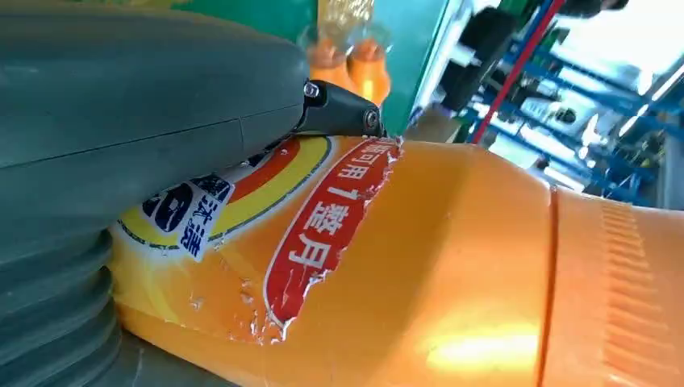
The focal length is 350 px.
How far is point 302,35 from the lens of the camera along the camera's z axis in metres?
0.414

